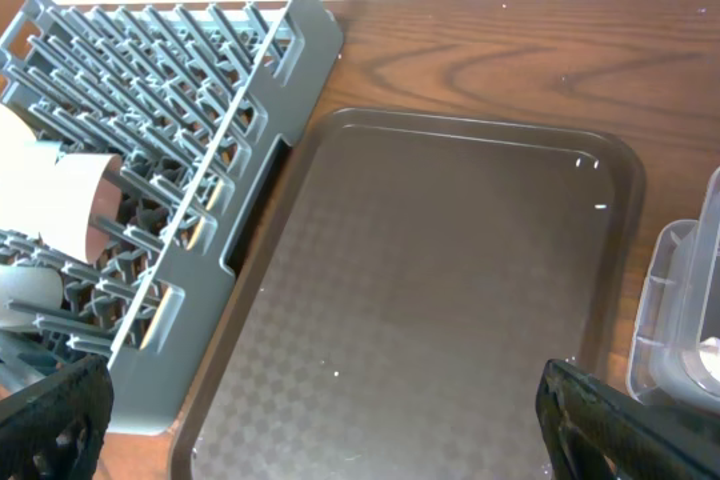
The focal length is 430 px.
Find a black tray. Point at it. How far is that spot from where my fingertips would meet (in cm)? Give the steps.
Where the fingertips would meet: pixel (317, 397), depth ≈ 9.5 cm
Black tray: pixel (434, 279), depth ≈ 36.5 cm
Ahead = object depth − fingertip depth = 36.5 − 9.5 = 27.0 cm
Right of the fingertips ≈ 9.7 cm
Down from the fingertips ≈ 0.0 cm
Distance = √(ahead² + right² + down²) = √(27.0² + 9.7² + 0.0²) = 28.7 cm
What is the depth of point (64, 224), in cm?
40.7
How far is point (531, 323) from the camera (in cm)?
32.5
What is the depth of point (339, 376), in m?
0.363
